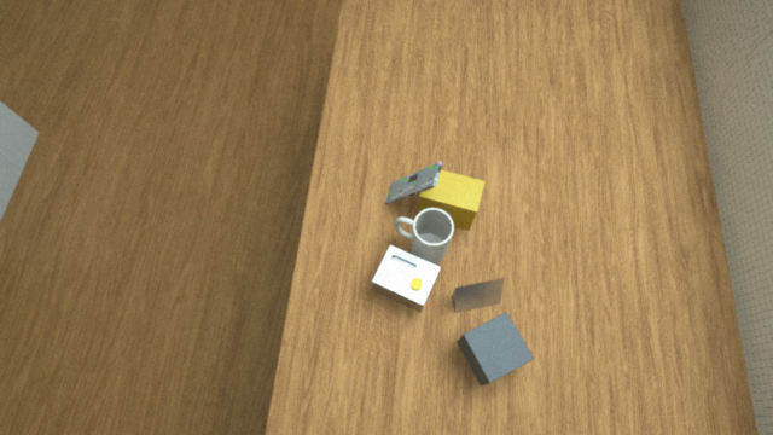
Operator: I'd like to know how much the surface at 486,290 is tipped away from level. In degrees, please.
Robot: 66
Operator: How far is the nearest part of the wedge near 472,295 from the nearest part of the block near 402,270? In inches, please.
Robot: 1.4
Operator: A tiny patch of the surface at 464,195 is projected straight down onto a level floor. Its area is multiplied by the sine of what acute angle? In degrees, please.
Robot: 90
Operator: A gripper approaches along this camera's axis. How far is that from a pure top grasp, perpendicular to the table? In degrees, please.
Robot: 22
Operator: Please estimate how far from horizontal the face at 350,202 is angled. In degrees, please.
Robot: 0
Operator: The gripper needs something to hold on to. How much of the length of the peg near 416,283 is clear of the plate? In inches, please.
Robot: 0.5
